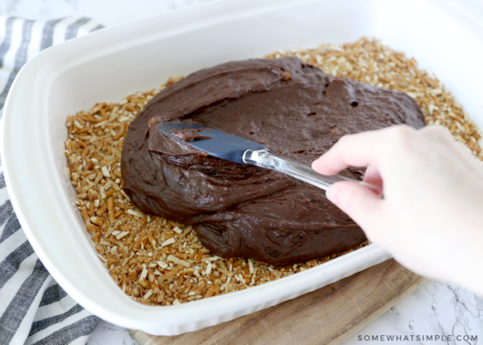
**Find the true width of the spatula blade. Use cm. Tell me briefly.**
Somewhere near 1.9 centimeters.

